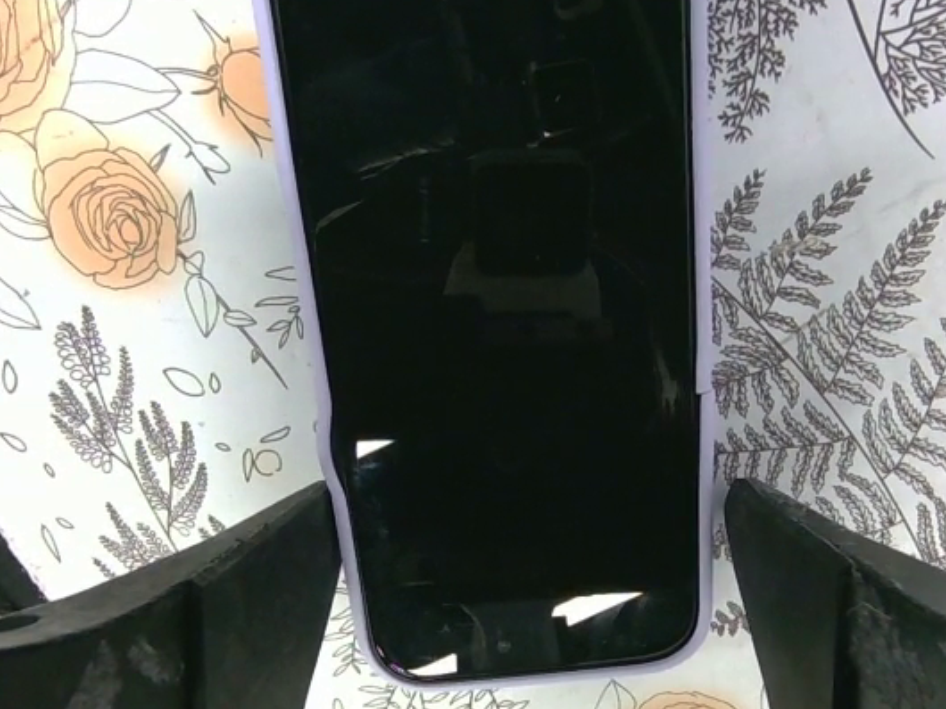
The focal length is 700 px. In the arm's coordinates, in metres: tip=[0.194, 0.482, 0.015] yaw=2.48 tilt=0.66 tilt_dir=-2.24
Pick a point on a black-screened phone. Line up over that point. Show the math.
Black-screened phone: at (506, 297)
Going straight down, the gripper lands at: (530, 500)
Error right in the picture: about -0.004 m
Error up in the picture: about 0.044 m
Picture right, in the arm's axes = (cos(yaw), sin(yaw)) = (cos(2.48), sin(2.48)) = (-0.789, 0.614)
Picture up, in the arm's axes = (-sin(yaw), cos(yaw)) = (-0.614, -0.789)
Move = error right * picture right + error up * picture up = -0.004 * (-0.789, 0.614) + 0.044 * (-0.614, -0.789) = (-0.024, -0.037) m
Target = tip + move = (0.194, 0.482) + (-0.024, -0.037) = (0.170, 0.445) m
Distance to move = sqrt((-0.024)^2 + (-0.037)^2) = 0.044 m
Lined up before moving (within 0.02 m)? 0.044 >= 0.02, so no
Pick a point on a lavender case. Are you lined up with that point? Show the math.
Lavender case: at (700, 329)
Going straight down, the gripper lands at: (530, 500)
Error right in the picture: about 0.032 m
Error up in the picture: about 0.037 m
Picture right, in the arm's axes = (cos(yaw), sin(yaw)) = (cos(2.48), sin(2.48)) = (-0.789, 0.614)
Picture up, in the arm's axes = (-sin(yaw), cos(yaw)) = (-0.614, -0.789)
Move = error right * picture right + error up * picture up = 0.032 * (-0.789, 0.614) + 0.037 * (-0.614, -0.789) = (-0.048, -0.010) m
Target = tip + move = (0.194, 0.482) + (-0.048, -0.010) = (0.146, 0.472) m
Distance to move = sqrt((-0.048)^2 + (-0.010)^2) = 0.049 m
Lined up (within 0.02 m)? 0.049 >= 0.02, so no
